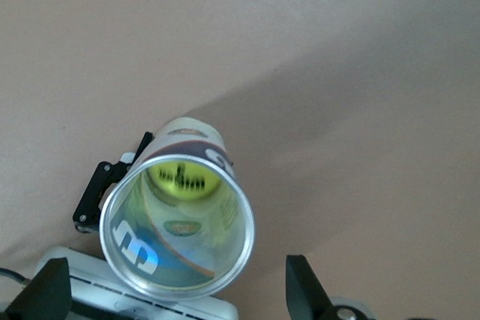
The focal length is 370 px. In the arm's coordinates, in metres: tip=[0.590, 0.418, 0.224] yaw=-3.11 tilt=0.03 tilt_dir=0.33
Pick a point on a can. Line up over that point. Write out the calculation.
Can: pixel (178, 229)
Where the gripper would land: (192, 188)
Gap right in the image ~ -0.008 m
Gap up in the image ~ -0.017 m
Image right, in the arm's axes = (cos(yaw), sin(yaw)) = (cos(-3.11), sin(-3.11)) = (-1.000, -0.032)
Image up, in the arm's axes = (-sin(yaw), cos(yaw)) = (0.032, -1.000)
Move = gap right * image right + gap up * image up = -0.008 * (-1.000, -0.032) + (-0.017) * (0.032, -1.000) = (0.007, 0.017) m
New position = tip + move = (0.590, 0.418) + (0.007, 0.017) = (0.597, 0.435) m
Length of the move = sqrt(0.007**2 + 0.017**2) = 0.018 m
Lined up before moving (within 0.02 m)? 0.018 < 0.02, so yes
